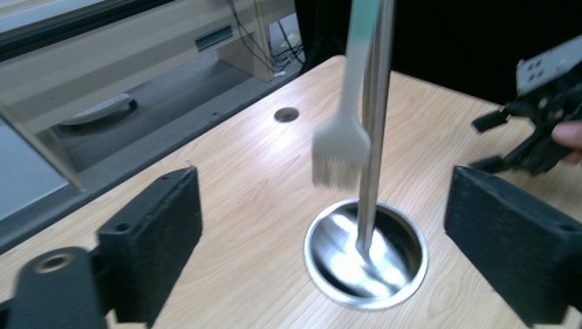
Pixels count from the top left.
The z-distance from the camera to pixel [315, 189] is 44.2 centimeters.
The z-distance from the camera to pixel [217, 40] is 165.2 centimeters.
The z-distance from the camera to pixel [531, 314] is 6.7 centimeters.
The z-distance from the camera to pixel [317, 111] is 57.8 centimeters.
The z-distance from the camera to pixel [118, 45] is 132.3 centimeters.
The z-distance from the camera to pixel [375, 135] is 24.7 centimeters.
